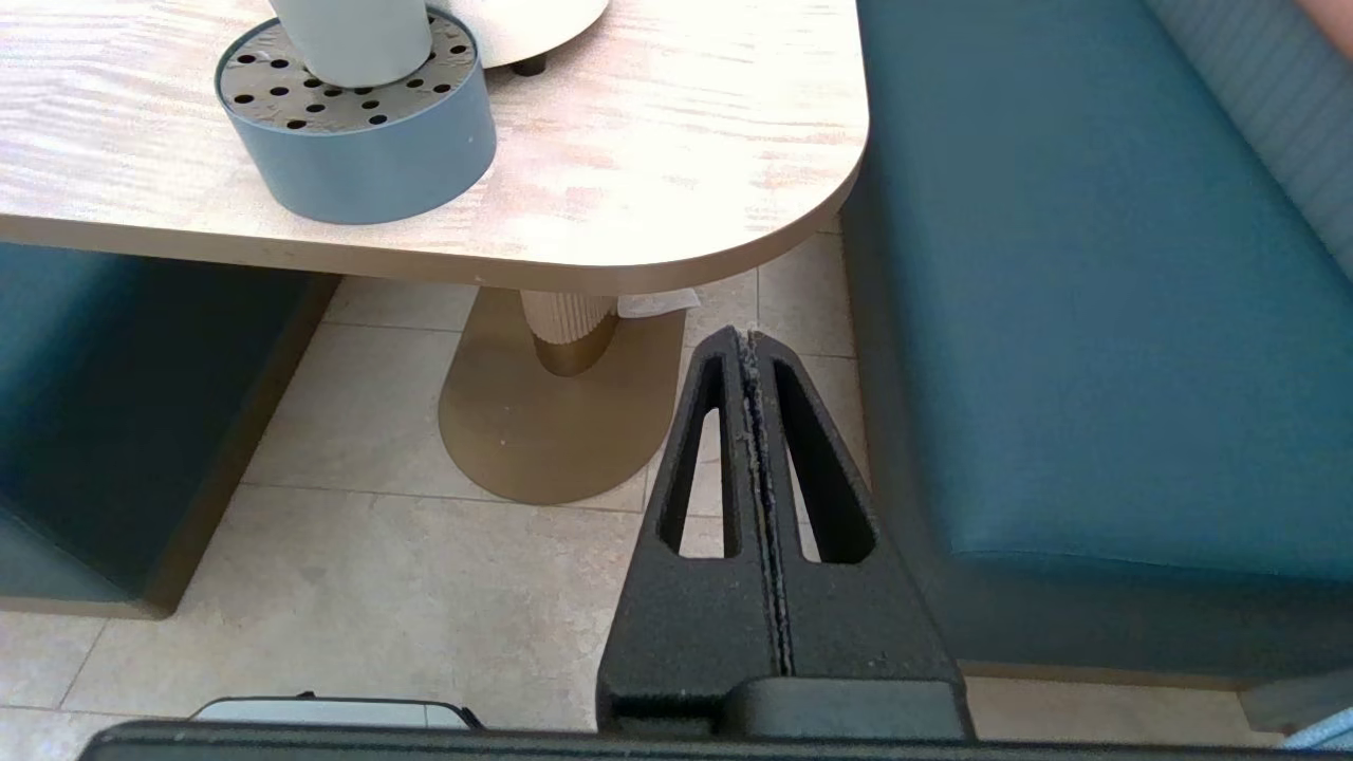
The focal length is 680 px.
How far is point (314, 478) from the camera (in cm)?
103.6
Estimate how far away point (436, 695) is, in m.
0.869
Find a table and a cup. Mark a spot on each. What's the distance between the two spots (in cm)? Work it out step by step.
Table: pixel (655, 138), depth ≈ 37.1 cm
Cup: pixel (354, 37), depth ≈ 29.4 cm
Gap in the image plane ≈ 13.1 cm
Depth gap = 37.1 - 29.4 = 7.7 cm
Total distance = √(gap in the image plane² + depth gap²) = √(13.1² + 7.7²) = 15.2 cm
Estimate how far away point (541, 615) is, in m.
0.924
